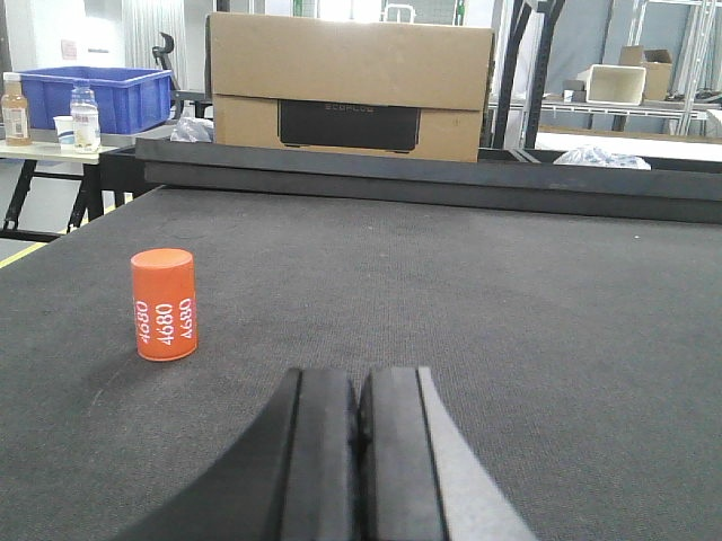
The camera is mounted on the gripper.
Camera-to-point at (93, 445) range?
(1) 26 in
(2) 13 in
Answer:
2
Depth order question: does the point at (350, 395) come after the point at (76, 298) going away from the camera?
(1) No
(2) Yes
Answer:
1
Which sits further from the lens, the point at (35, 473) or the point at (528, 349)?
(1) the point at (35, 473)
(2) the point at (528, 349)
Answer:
2
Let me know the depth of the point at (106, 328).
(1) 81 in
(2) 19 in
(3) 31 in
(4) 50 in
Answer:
2
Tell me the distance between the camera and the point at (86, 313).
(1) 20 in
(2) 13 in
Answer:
1
